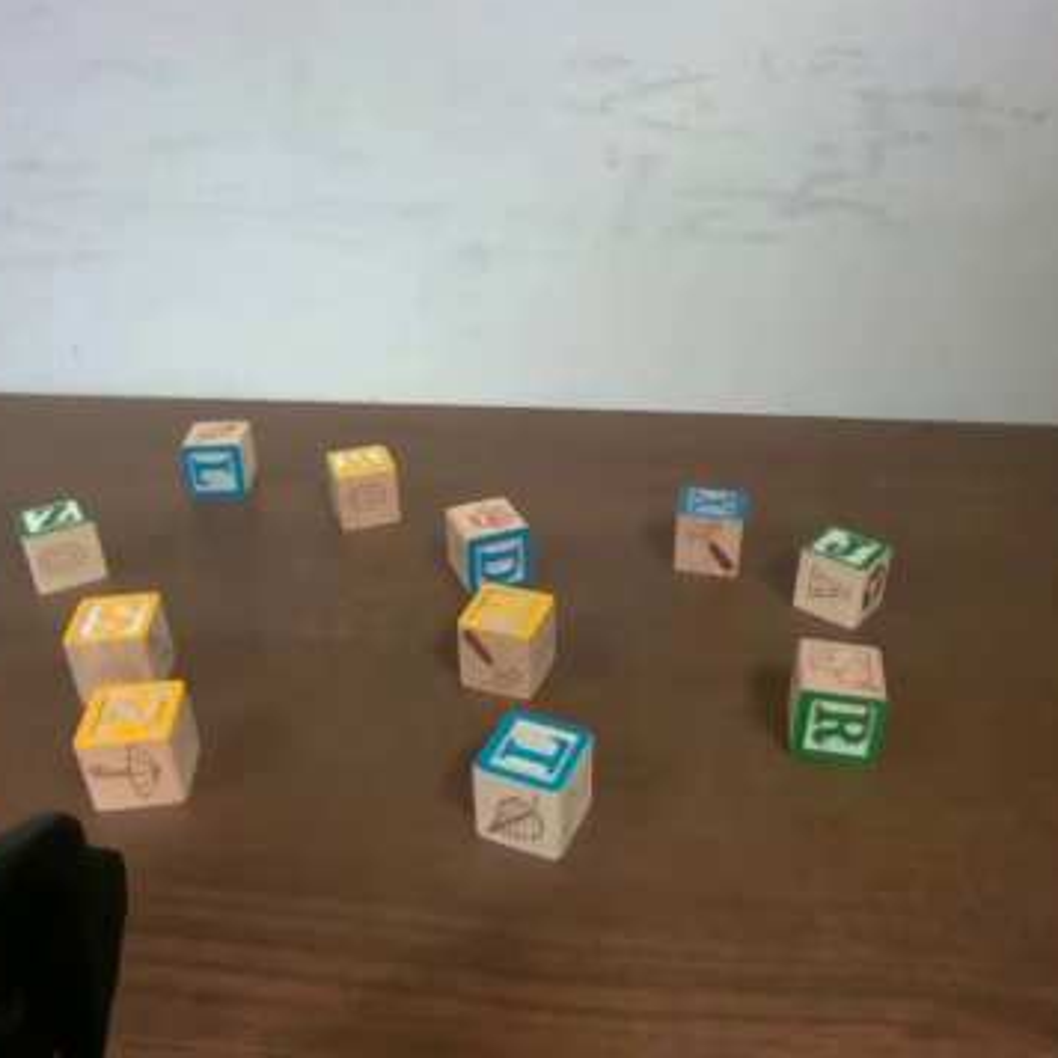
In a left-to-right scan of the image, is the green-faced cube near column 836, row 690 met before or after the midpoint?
After

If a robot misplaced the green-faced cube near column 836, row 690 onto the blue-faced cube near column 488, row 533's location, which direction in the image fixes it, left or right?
Right

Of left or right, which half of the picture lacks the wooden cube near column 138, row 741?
Right

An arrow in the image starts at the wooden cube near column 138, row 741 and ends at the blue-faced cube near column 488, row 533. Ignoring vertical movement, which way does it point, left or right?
Right

